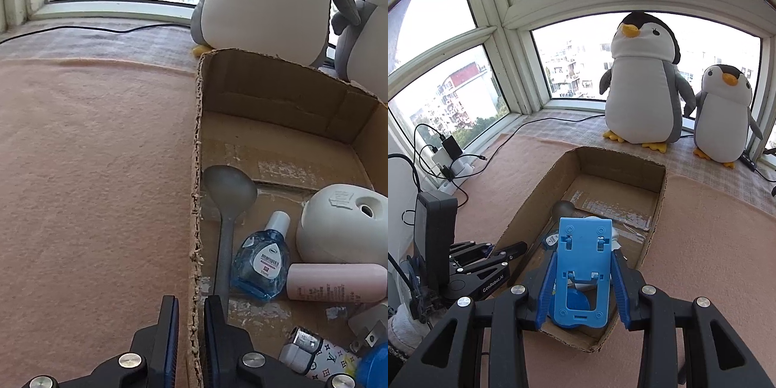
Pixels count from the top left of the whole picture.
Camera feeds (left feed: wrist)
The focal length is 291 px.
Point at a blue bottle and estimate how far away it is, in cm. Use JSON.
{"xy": [262, 262], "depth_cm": 14.5}
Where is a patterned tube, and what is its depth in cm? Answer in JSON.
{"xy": [319, 354], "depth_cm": 12.6}
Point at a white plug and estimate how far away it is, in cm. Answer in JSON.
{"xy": [385, 317], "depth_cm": 11.9}
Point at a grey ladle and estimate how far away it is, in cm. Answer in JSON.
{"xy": [227, 198], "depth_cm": 17.8}
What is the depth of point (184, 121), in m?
0.23
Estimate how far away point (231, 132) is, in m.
0.22
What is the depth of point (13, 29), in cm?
32.9
